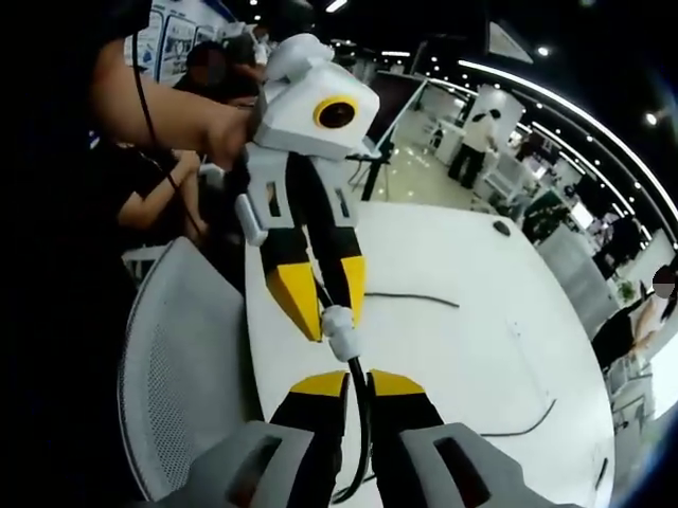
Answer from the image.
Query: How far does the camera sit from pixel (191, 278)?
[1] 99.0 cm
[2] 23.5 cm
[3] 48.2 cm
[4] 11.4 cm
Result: 2
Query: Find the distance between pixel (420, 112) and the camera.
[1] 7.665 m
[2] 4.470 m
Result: 2
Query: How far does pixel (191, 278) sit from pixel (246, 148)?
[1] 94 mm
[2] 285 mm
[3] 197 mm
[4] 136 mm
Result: 3
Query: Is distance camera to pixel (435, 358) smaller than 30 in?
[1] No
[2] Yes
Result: 2
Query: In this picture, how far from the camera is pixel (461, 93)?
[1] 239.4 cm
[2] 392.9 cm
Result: 2
